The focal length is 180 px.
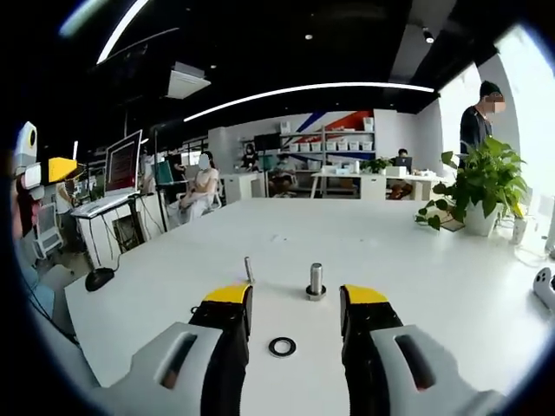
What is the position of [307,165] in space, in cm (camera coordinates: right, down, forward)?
(49.1, -100.7, 442.1)

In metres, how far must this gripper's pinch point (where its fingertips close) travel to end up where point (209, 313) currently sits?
0.075

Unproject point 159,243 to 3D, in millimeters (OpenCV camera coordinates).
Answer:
(-452, 131, 518)

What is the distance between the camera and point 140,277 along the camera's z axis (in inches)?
12.17

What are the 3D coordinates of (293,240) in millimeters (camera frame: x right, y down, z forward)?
(18, 103, 536)

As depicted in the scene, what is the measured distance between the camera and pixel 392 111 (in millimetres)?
3390

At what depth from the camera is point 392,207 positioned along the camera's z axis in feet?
2.715

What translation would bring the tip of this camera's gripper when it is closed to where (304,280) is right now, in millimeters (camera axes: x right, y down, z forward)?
(23, 93, 213)

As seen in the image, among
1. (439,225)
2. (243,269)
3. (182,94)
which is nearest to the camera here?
(243,269)

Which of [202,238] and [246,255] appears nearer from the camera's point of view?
[246,255]

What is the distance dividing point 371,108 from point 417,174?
230.5 cm

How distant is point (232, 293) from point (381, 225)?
626 mm

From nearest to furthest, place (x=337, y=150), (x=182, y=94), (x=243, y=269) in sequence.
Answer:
1. (x=243, y=269)
2. (x=182, y=94)
3. (x=337, y=150)

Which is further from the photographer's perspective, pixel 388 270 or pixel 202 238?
pixel 202 238

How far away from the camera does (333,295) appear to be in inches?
11.25

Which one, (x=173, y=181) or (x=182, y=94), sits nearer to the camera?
(x=173, y=181)

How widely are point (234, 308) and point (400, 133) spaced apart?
181.76 inches

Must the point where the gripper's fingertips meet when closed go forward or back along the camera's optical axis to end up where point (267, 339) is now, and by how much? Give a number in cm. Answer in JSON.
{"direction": "forward", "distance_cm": 7.2}

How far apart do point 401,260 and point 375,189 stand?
2.359m

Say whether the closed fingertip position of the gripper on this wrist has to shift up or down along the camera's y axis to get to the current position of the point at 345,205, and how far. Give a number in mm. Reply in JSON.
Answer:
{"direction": "up", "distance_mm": 56}

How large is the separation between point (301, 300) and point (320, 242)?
0.825ft

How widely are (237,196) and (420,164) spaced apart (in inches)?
156.29

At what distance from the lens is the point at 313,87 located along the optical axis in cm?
285.0

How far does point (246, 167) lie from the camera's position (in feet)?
14.550

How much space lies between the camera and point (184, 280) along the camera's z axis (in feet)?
1.081

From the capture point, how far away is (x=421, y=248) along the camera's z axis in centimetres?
39.6

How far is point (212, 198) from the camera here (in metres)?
2.058
